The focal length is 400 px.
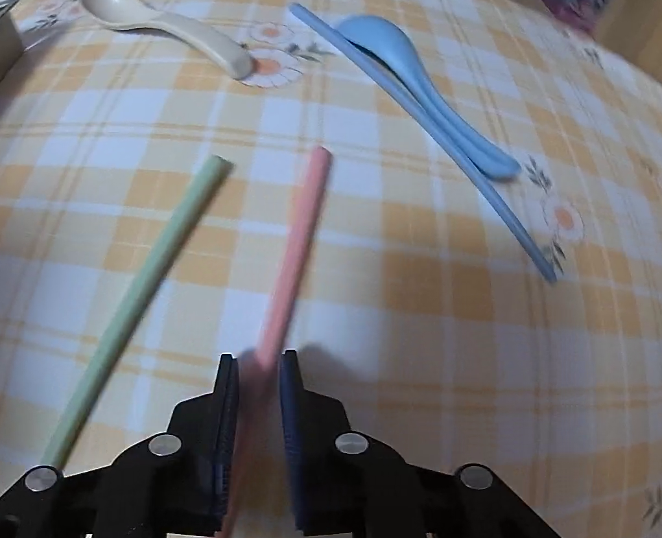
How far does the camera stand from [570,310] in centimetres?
16.2

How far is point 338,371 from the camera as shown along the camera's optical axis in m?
0.133

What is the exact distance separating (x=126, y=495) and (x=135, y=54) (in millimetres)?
227

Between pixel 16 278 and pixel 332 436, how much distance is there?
0.135 meters

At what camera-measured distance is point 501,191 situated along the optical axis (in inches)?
7.23

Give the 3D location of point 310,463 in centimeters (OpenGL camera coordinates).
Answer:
(-0.3, -3.9, -7.4)

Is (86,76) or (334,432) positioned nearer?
(334,432)

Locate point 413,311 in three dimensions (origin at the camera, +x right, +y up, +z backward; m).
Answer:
(0.031, -0.016, -0.148)

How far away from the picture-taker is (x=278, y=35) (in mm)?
212

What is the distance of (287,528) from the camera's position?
107mm

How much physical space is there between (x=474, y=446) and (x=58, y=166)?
21.0 centimetres

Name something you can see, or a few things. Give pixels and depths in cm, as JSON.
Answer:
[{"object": "cream spoon", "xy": [167, 24], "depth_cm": 17.9}, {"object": "checked tabletop", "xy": [459, 362], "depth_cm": 14.2}, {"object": "pink chopstick", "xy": [294, 258], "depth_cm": 14.8}]

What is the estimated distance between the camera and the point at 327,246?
0.501ft

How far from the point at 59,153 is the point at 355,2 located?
22.7cm

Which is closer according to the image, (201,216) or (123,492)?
(123,492)

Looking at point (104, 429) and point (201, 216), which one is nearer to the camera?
point (104, 429)

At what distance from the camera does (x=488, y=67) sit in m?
0.237

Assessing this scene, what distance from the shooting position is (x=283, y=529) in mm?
107
